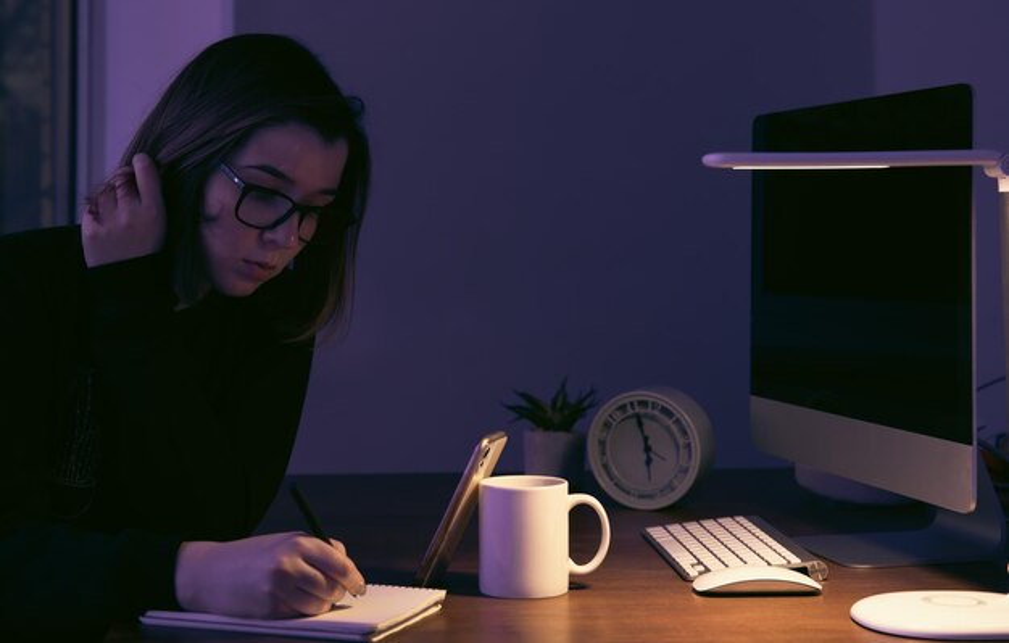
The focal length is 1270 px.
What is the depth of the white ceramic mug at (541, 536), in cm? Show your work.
Edges: (478, 535), (611, 535)
True span ≈ 13.7 cm
Span in pixels = 611 - 478 = 133 px
Depth = focal length · true span / span in pixels = 1270 · 13.7 / 133 = 130.8 cm
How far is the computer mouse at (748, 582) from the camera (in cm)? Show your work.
Edges: (691, 583), (820, 582)
True span ≈ 13.1 cm
Span in pixels = √((820 - 691)² + (583 - 582)²) = 129 px
Depth = focal length · true span / span in pixels = 1270 · 13.1 / 129 = 129.0 cm
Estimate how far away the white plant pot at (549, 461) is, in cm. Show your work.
Edges: (522, 457), (582, 457)
True span ≈ 9.0 cm
Span in pixels = 582 - 522 = 60 px
Depth = focal length · true span / span in pixels = 1270 · 9.0 / 60 = 190.5 cm
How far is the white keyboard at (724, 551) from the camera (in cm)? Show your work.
Edges: (643, 530), (828, 571)
True span ≈ 21.9 cm
Span in pixels = √((828 - 643)² + (571 - 530)²) = 189 px
Depth = focal length · true span / span in pixels = 1270 · 21.9 / 189 = 147.2 cm
